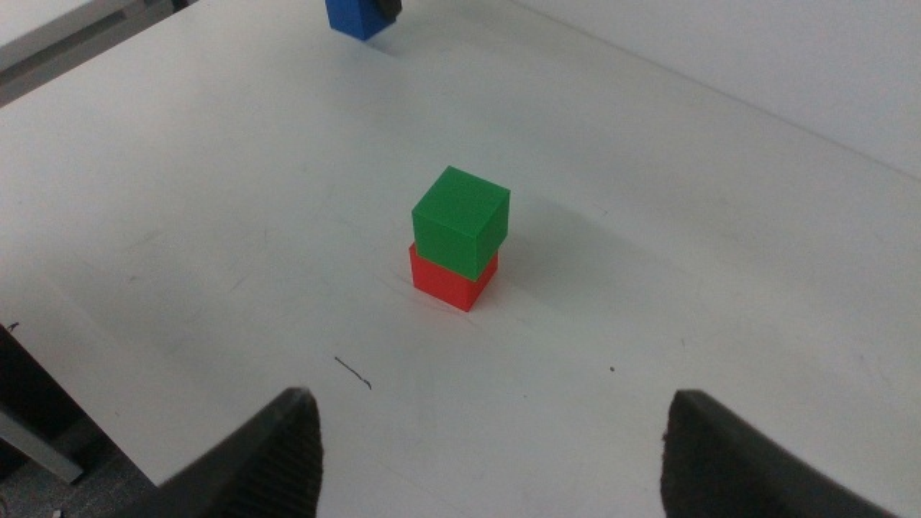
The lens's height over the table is forty-three centimetres.
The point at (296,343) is zero centimetres above the table.
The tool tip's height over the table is thirty-one centimetres.
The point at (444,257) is six centimetres above the table.
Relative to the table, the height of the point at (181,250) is zero centimetres.
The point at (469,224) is ten centimetres above the table.
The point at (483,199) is ten centimetres above the table.
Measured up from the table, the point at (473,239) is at nine centimetres.
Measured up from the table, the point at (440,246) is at seven centimetres.
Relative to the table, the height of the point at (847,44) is nine centimetres.
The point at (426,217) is nine centimetres above the table.
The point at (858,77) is seven centimetres above the table.
